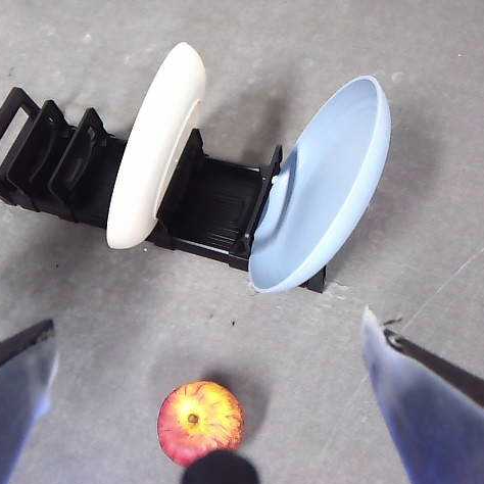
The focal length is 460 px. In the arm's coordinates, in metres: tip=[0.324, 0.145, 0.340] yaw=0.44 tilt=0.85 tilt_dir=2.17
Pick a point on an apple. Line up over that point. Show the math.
Apple: pixel (201, 416)
Where the gripper would land: (271, 430)
Error right in the picture: about -0.053 m
Error up in the picture: about 0.007 m
Picture right, in the arm's axes = (cos(yaw), sin(yaw)) = (cos(0.44), sin(0.44)) = (0.905, 0.426)
Picture up, in the arm's axes = (-sin(yaw), cos(yaw)) = (-0.426, 0.905)
Move = error right * picture right + error up * picture up = -0.053 * (0.905, 0.426) + 0.007 * (-0.426, 0.905) = (-0.051, -0.016) m
Target = tip + move = (0.324, 0.145) + (-0.051, -0.016) = (0.273, 0.129) m
Distance to move = sqrt((-0.051)^2 + (-0.016)^2) = 0.053 m
Lined up before moving (within 0.02 m)? 0.053 >= 0.02, so no
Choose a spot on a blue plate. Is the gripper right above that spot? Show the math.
Blue plate: pixel (326, 181)
Where the gripper would land: (271, 430)
Error right in the picture: about 0.063 m
Error up in the picture: about 0.196 m
Picture right, in the arm's axes = (cos(yaw), sin(yaw)) = (cos(0.44), sin(0.44)) = (0.905, 0.426)
Picture up, in the arm's axes = (-sin(yaw), cos(yaw)) = (-0.426, 0.905)
Move = error right * picture right + error up * picture up = 0.063 * (0.905, 0.426) + 0.196 * (-0.426, 0.905) = (-0.026, 0.204) m
Target = tip + move = (0.324, 0.145) + (-0.026, 0.204) = (0.298, 0.349) m
Distance to move = sqrt((-0.026)^2 + 0.204^2) = 0.206 m
Lined up (within 0.02 m)? 0.206 >= 0.02, so no
